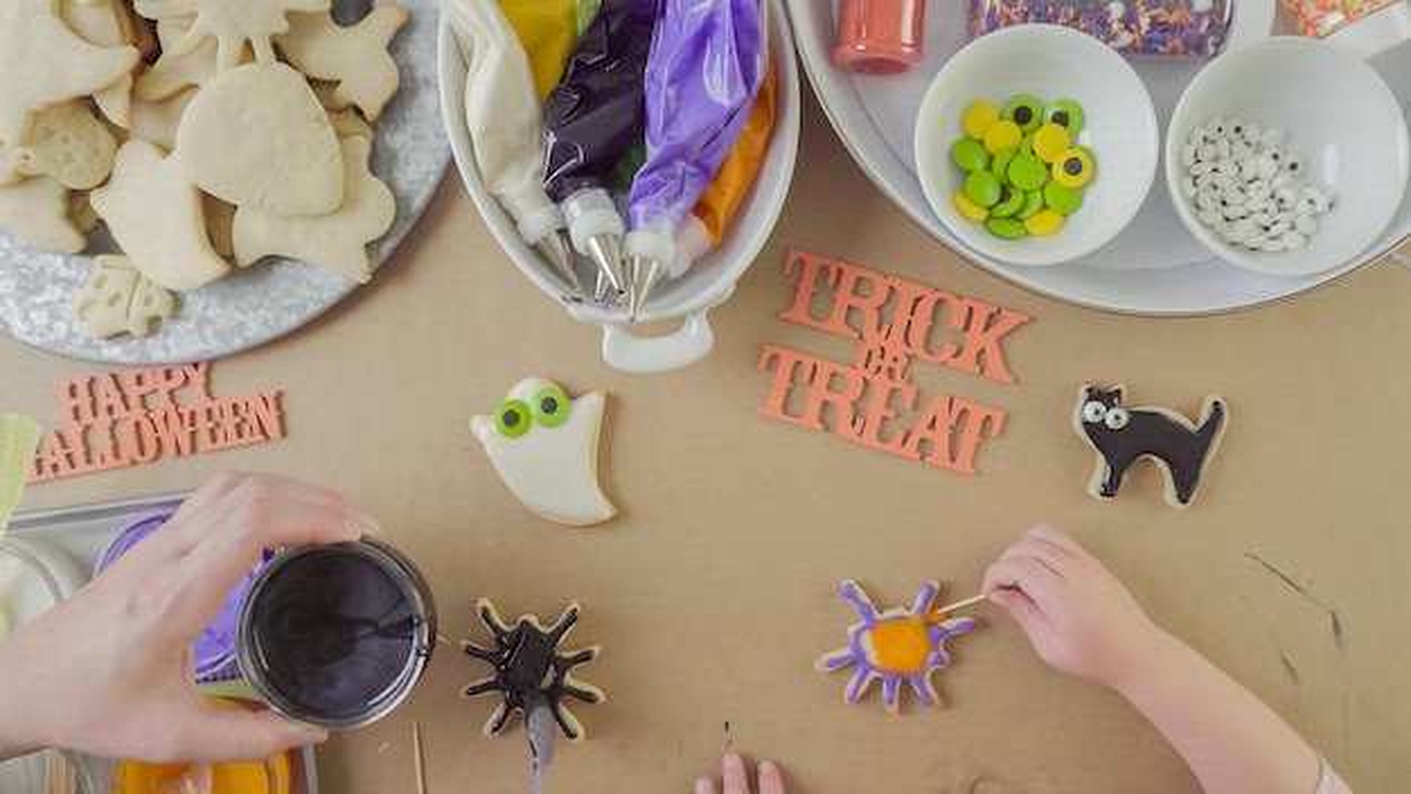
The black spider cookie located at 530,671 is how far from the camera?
842mm

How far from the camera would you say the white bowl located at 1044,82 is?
827mm

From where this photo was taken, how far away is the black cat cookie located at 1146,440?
851mm

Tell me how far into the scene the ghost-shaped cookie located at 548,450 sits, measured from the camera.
848mm

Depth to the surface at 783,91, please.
811mm

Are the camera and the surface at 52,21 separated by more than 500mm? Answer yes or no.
Yes

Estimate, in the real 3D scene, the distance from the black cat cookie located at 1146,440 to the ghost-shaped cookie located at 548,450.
286mm

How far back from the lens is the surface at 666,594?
858mm

